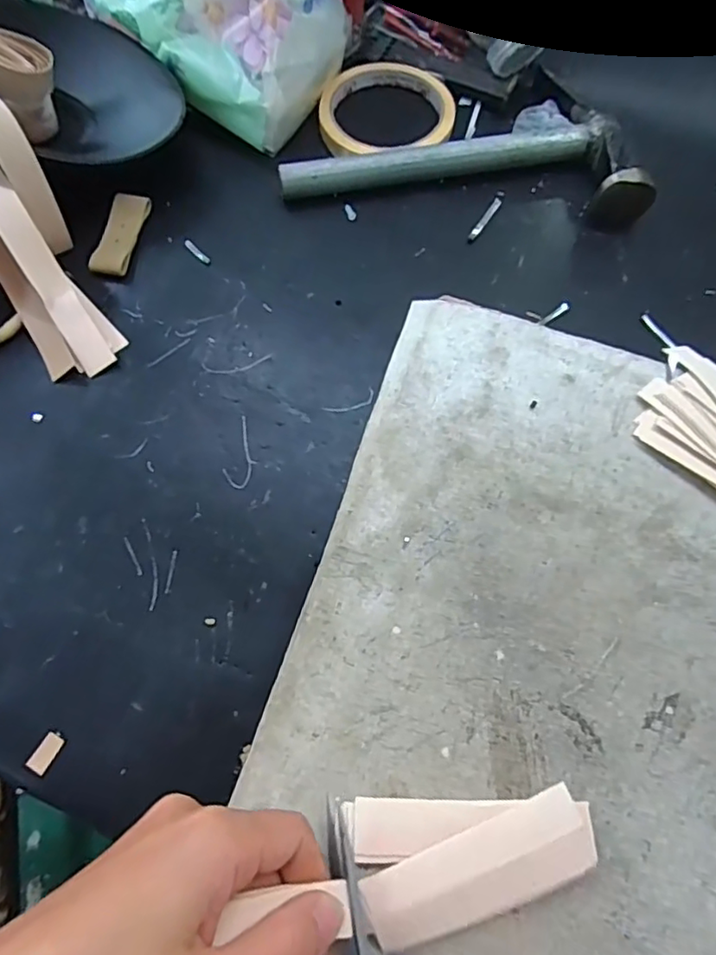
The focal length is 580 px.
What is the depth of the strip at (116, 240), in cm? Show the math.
Endpoints: (135, 195), (104, 276)
Actual size ≈ 5.4 cm
Apparent size = √((135 - 104)² + (276 - 195)²) = 87 px
Depth = focal length · actual size / apparent size = 580 · 5.4 / 87 = 36.0 cm
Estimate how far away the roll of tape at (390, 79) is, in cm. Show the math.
Endpoints: (318, 118), (453, 98)
Actual size ≈ 9.5 cm
Apparent size = √((453 - 318)² + (118 - 98)²) = 136 px
Depth = focal length · actual size / apparent size = 580 · 9.5 / 136 = 40.5 cm
